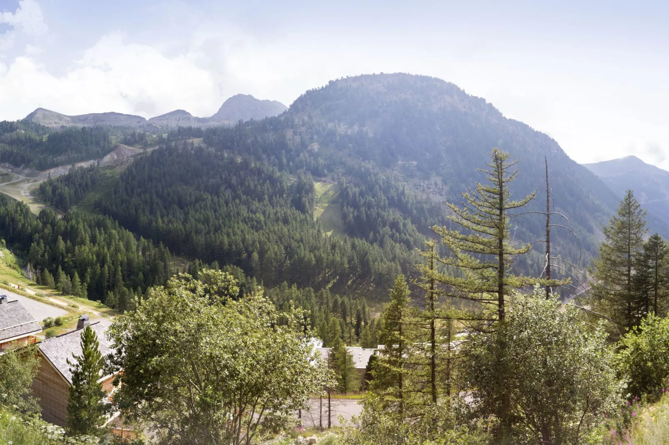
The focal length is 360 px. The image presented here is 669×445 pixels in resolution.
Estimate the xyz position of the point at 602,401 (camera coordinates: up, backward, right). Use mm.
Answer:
(-6458, -12930, 9646)

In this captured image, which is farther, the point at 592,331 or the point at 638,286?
the point at 638,286

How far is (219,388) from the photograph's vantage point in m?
15.7

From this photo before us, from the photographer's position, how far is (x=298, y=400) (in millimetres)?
16125

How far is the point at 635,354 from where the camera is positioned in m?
18.8

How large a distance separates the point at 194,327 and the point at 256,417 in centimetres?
2645

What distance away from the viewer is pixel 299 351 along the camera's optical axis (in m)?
16.4

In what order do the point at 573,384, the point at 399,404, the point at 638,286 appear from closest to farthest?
the point at 573,384, the point at 399,404, the point at 638,286

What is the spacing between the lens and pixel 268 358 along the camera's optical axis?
1560cm

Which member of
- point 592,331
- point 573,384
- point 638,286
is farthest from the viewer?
point 638,286

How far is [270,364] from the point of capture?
51.1ft

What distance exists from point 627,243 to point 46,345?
54645mm

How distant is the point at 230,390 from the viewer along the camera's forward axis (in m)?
15.5

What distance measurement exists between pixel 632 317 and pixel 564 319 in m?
28.4

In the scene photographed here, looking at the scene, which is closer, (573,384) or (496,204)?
(573,384)

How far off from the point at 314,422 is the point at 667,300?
137ft

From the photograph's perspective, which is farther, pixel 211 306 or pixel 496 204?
pixel 496 204

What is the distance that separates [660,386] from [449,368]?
32.0 feet

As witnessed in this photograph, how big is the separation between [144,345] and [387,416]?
11802 millimetres

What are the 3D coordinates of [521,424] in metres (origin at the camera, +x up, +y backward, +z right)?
(-8.35, -14.86, 7.73)

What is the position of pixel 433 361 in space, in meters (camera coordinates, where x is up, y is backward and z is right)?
(-9.20, -23.83, 6.58)

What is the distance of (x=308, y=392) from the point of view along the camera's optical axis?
1653cm

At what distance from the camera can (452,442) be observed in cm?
1407
